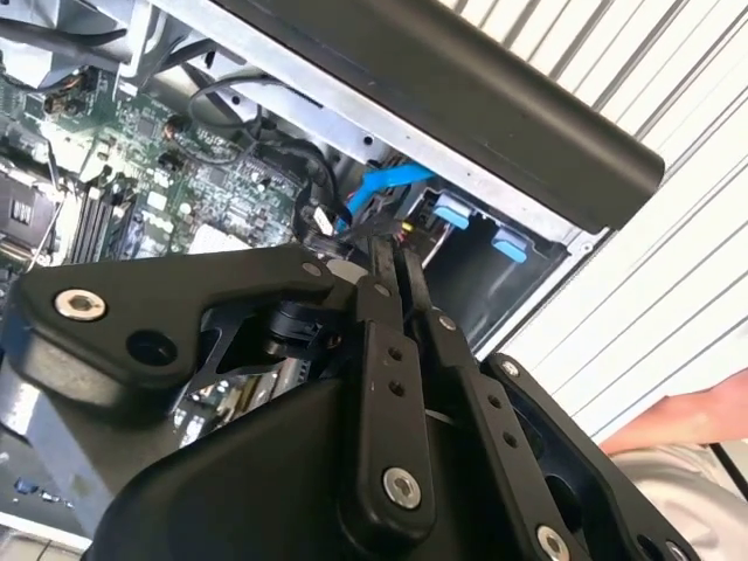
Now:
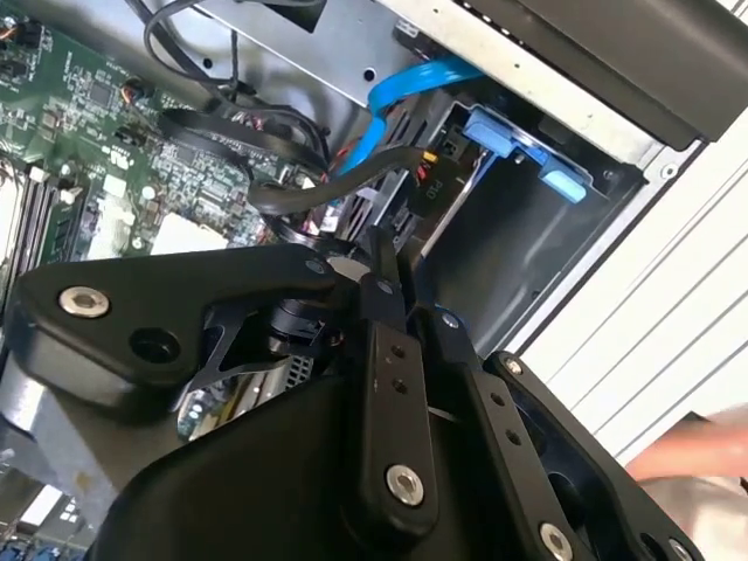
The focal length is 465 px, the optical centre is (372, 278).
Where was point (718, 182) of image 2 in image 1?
[680, 210]
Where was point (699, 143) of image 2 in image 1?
[608, 229]
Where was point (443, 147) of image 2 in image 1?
[419, 217]
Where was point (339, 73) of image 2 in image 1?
[342, 137]
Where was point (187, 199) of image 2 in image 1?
[217, 213]
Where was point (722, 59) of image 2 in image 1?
[622, 173]
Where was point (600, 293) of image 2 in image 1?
[574, 300]
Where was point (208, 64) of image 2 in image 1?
[236, 101]
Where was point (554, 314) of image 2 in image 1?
[503, 342]
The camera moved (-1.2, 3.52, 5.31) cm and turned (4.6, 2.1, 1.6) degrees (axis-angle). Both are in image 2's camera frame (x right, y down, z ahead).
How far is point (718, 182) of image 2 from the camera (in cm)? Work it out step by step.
Same point in image 1: (680, 210)
Lens distortion: small
Without the rotation = (680, 210) rotated by (-4.6, -2.1, -1.6) degrees = (652, 241)
Shift in x = 652 - 718 = -66 px
Pixels from centre = 652 - 372 = 280 px
Depth = (focal length * move right - pixels from centre * move ahead) / shift = (465 * (-1.2) - 280 * 5.31) / (-66) = (-558 - 1486.8) / (-66) = -2044.8 / (-66) = 31.0 cm
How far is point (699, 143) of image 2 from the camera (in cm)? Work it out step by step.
Same point in image 1: (608, 229)
Lens distortion: small
Without the rotation = (608, 229) rotated by (-4.6, -2.1, -1.6) degrees = (585, 261)
Shift in y = 261 - 143 = 118 px
Pixels from centre = 261 - 278 = -17 px
Depth = (focal length * move down - pixels from centre * move ahead) / shift = (465 * 3.52 - (-17) * 5.31) / 118 = (1636.8 - (-90.27)) / 118 = 1727.07 / 118 = 14.6 cm
